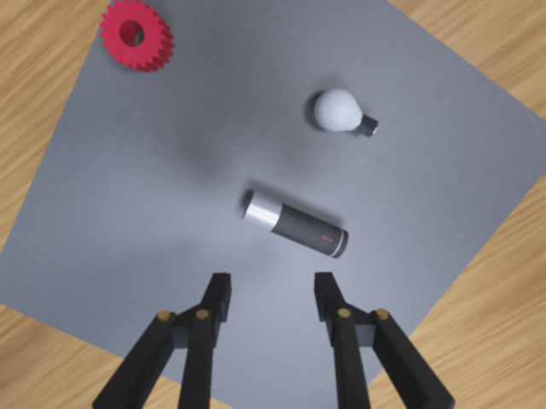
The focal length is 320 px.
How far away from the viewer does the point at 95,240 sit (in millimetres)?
227

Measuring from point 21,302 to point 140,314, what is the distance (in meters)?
0.09

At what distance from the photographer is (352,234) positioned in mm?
232

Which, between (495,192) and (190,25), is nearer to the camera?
(190,25)

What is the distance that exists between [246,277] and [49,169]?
152 millimetres

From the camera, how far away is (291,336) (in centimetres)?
25.4

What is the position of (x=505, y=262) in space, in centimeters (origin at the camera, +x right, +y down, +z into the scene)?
(17.7, 4.4, 24.5)

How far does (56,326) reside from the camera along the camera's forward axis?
0.24 m

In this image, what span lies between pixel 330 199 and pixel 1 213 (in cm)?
22.7

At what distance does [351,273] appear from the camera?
0.24m

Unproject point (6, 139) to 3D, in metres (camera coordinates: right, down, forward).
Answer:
(-0.173, -0.042, 0.209)

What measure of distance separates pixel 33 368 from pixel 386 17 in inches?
14.21

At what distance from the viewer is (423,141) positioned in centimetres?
21.6

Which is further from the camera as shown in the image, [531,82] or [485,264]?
[485,264]

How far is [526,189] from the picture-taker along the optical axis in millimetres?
228

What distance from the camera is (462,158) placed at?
8.67 inches

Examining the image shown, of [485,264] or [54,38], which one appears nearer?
[54,38]
